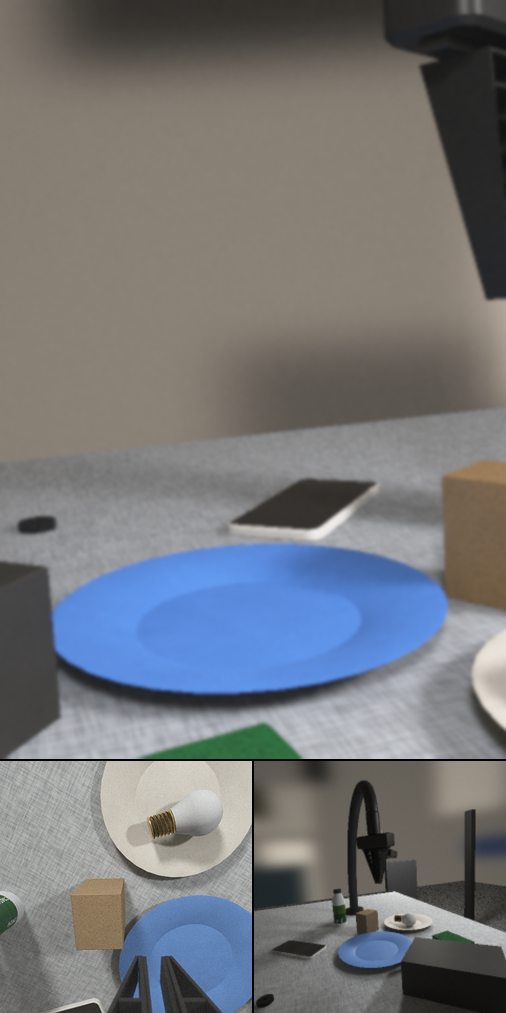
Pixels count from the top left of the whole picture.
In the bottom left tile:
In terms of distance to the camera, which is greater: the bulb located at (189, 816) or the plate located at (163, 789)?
The plate is the farther one.
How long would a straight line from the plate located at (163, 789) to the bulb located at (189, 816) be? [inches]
Approximately 2.3 inches.
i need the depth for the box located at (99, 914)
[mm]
I'd estimate 194 millimetres.
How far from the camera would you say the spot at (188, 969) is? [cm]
It's about 28.5 centimetres away.
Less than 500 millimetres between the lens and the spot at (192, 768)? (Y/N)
Y
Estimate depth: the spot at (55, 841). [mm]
Looks like 248 millimetres.
